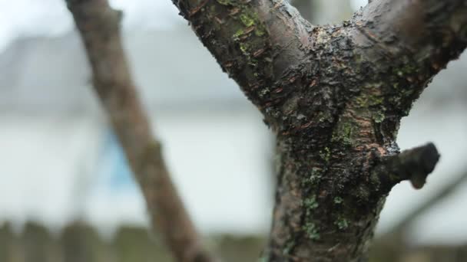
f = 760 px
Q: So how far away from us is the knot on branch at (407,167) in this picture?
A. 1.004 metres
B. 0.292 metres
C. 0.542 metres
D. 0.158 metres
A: C. 0.542 metres
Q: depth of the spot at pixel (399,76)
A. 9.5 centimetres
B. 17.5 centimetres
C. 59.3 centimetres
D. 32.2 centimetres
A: C. 59.3 centimetres
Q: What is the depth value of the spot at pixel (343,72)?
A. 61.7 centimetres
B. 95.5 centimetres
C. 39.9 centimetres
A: A. 61.7 centimetres
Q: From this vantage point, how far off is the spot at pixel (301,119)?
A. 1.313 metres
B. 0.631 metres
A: B. 0.631 metres
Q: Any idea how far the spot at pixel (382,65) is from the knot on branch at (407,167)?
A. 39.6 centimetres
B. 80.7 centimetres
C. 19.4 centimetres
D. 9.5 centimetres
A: D. 9.5 centimetres
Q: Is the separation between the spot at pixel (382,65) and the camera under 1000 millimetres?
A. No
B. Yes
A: B. Yes
